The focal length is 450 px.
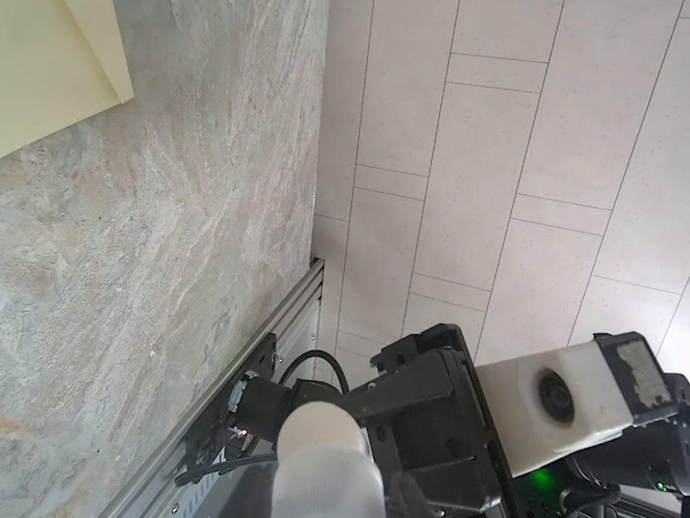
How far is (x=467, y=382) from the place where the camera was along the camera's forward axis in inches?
9.46

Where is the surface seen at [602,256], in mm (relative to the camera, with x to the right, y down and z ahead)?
(382, -5, 686)

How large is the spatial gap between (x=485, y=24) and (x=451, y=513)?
0.593 metres

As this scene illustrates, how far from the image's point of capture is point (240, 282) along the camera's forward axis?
524 mm

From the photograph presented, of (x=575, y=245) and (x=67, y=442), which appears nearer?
(x=67, y=442)

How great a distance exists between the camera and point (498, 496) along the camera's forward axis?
0.220 m

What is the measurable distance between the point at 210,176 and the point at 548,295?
56.8 cm

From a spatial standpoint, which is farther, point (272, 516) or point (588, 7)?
point (588, 7)

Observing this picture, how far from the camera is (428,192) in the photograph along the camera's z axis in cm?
72.5

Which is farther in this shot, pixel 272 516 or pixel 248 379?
pixel 248 379

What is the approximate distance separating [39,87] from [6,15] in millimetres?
35

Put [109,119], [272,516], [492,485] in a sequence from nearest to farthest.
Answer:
[272,516] < [492,485] < [109,119]

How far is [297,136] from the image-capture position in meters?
0.591

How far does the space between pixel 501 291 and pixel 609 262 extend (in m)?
0.159

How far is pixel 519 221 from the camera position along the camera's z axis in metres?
0.702

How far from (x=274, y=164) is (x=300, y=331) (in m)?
0.316

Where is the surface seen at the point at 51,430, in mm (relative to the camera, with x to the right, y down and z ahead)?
(-200, 107, 298)

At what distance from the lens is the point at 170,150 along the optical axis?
0.349m

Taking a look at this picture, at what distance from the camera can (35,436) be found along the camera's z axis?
0.937ft

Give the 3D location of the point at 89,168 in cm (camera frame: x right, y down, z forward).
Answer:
(-16.7, -5.5, 27.7)

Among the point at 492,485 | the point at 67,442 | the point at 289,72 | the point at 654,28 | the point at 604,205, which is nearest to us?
the point at 492,485

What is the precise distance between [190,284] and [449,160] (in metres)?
0.448

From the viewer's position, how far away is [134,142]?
309 millimetres
